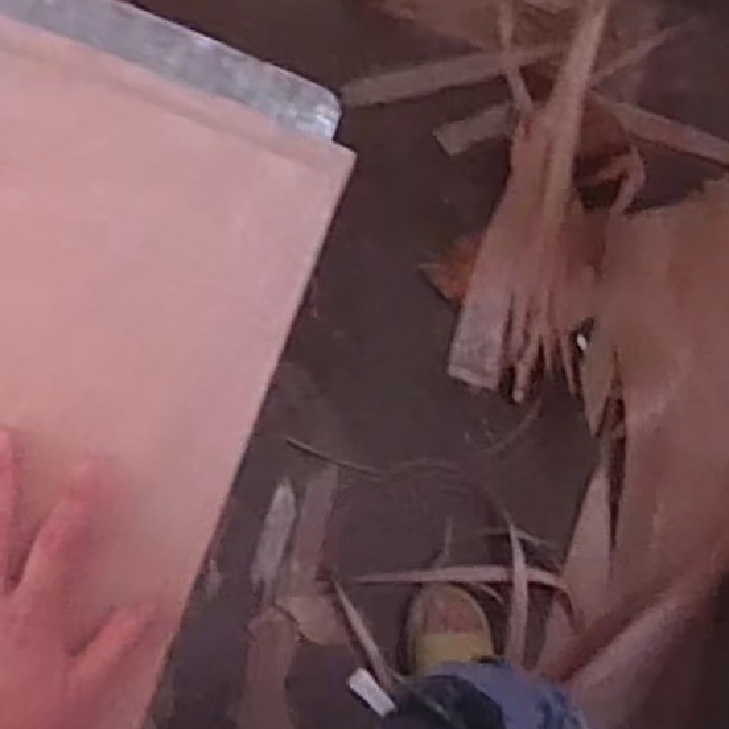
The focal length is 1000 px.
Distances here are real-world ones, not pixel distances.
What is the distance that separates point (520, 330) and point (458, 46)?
38.1 cm

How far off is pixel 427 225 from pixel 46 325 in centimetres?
78.8

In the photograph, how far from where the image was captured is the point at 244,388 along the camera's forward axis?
55.5 centimetres

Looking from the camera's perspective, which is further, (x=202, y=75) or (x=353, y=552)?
(x=353, y=552)

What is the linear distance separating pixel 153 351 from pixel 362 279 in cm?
74.9

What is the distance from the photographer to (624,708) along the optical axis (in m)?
1.217

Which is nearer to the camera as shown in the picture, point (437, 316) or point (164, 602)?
point (164, 602)

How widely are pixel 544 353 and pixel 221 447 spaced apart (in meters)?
0.768

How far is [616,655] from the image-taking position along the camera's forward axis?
122.1 centimetres

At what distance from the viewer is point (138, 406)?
1.814 ft

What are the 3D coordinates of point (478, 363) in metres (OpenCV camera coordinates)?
(0.147, -0.001, 1.278)

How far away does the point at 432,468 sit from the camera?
4.171ft

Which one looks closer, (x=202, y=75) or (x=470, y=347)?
(x=202, y=75)

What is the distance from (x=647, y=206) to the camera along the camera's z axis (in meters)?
1.285

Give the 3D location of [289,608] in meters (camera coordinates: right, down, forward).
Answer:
(-0.094, 0.307, 1.253)

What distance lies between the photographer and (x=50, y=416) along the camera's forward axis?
0.552 meters

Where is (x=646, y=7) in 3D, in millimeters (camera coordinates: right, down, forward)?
(364, -459, 1294)

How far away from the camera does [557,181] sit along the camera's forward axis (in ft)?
4.109

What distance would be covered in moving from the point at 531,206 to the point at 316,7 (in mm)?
404

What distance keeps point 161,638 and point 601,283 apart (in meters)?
0.892

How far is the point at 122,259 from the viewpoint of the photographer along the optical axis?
56.6 cm
